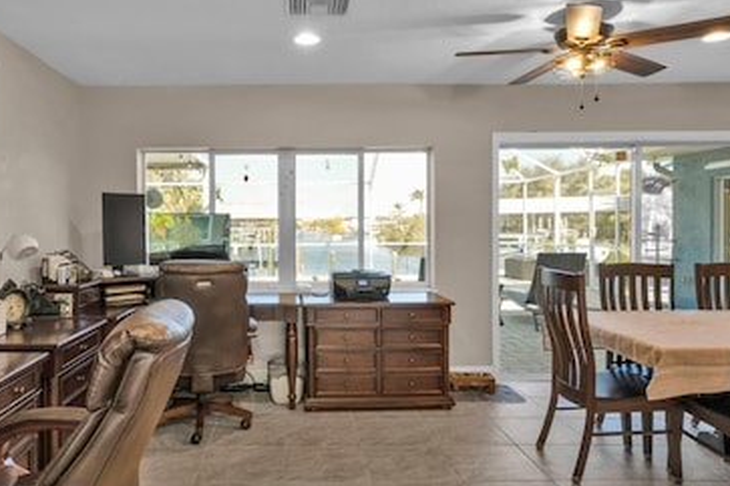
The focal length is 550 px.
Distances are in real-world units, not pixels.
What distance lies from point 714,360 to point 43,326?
10.8 ft

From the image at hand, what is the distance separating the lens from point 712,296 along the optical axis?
391 centimetres

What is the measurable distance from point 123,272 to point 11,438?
81.8 inches

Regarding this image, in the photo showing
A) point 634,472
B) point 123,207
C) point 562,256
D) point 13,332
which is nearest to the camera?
point 13,332

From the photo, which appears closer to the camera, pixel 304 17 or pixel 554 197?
pixel 304 17

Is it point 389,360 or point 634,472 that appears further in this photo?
point 389,360

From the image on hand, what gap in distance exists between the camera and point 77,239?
4.18 m

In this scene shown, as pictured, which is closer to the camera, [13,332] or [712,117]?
[13,332]

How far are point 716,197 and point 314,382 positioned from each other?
3887mm

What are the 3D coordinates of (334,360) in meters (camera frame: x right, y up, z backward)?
(-0.25, -0.86, -3.98)

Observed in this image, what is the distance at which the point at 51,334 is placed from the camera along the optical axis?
2.54 metres

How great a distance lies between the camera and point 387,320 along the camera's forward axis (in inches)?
159

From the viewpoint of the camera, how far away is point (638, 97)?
194 inches

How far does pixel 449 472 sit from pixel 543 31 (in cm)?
260

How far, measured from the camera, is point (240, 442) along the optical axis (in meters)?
3.28

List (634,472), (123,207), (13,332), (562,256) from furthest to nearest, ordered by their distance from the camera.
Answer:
(562,256), (123,207), (634,472), (13,332)

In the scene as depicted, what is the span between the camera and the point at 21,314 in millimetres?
2745

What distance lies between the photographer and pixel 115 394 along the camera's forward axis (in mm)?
1241

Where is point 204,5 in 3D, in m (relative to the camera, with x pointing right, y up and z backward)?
(-0.86, 1.25, -2.78)

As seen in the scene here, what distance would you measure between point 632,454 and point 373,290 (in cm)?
187

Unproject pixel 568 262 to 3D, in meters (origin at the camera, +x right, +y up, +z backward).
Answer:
(1.68, -0.17, -4.92)

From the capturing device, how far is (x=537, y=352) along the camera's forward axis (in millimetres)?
5316

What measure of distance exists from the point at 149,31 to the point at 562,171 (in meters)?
3.58
